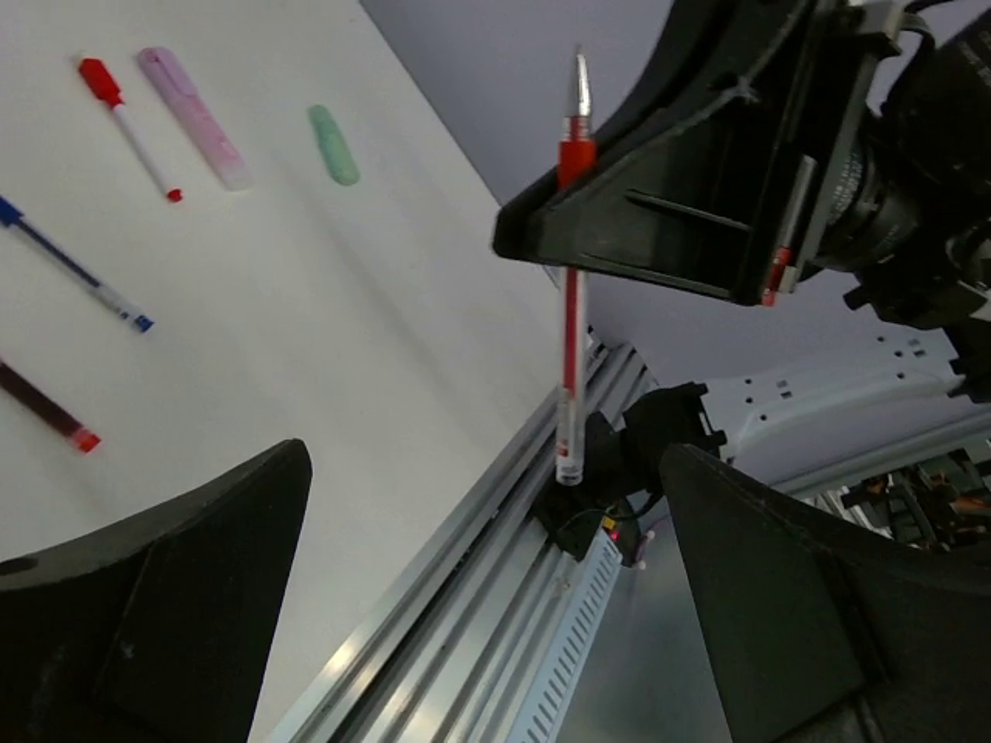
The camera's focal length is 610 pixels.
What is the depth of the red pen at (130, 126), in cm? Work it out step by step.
Real size ≈ 10.8 cm
Endpoints: (84, 59), (181, 199)
Size in the image = √((181 − 84)² + (199 − 59)²) = 170 px
Depth = focal length × real size / size in the image = 610 × 10.8 / 170 = 38.8 cm
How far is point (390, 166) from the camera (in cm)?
62.9
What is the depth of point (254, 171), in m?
0.48
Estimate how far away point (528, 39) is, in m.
0.77
